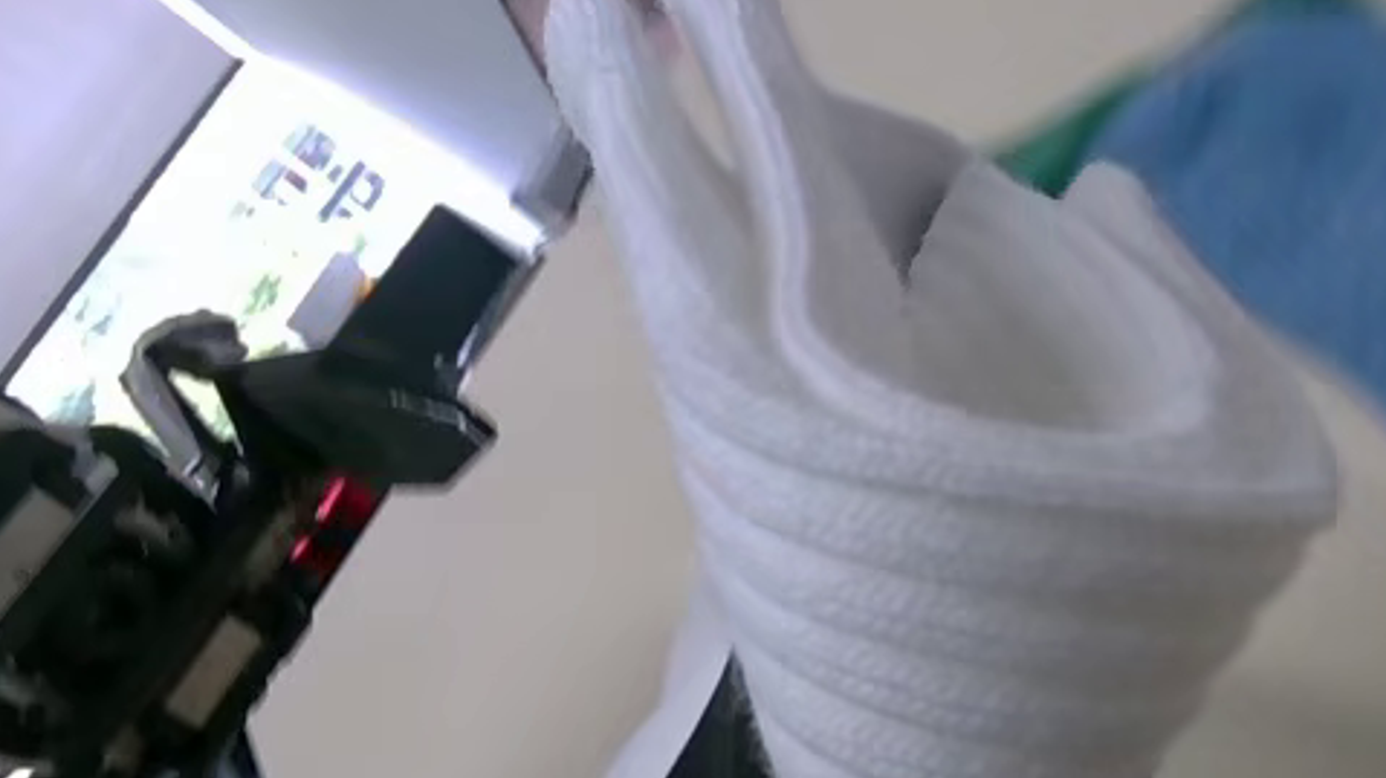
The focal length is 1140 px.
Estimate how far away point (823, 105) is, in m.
0.08
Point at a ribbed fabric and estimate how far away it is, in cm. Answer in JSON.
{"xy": [959, 738], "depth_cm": 5.5}
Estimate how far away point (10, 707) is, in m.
0.20
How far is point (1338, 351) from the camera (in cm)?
24.6
